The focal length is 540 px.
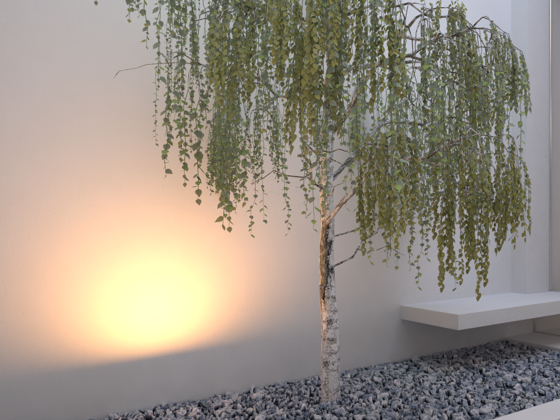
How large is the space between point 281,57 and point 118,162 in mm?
1504

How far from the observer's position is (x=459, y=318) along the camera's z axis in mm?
3336

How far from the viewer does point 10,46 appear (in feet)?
10.6

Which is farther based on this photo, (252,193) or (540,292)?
(540,292)

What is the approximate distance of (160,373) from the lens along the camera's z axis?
3.38 metres

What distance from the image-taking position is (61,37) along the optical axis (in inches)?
130

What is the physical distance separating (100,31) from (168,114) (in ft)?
2.37

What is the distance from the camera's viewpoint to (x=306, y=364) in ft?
12.1

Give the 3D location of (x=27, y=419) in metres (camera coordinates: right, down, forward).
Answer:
(-1.19, 1.05, 3.16)

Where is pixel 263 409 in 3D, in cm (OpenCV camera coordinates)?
(-7, 111, 314)

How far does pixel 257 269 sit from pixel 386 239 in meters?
0.86

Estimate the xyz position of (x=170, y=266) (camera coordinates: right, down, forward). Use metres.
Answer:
(-0.59, 0.33, 3.43)

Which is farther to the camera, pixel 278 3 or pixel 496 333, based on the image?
pixel 496 333

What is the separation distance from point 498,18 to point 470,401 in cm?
327

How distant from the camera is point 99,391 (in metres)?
3.27

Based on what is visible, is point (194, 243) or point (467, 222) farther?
point (194, 243)

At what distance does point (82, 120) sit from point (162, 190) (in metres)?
0.52

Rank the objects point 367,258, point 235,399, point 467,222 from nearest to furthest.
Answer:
point 467,222, point 235,399, point 367,258

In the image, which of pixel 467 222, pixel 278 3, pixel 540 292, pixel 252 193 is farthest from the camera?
pixel 540 292

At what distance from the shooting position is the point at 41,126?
326cm

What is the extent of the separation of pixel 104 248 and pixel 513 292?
10.1 ft

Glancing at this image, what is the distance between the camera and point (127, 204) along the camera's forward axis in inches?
133

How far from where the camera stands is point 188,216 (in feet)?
11.4
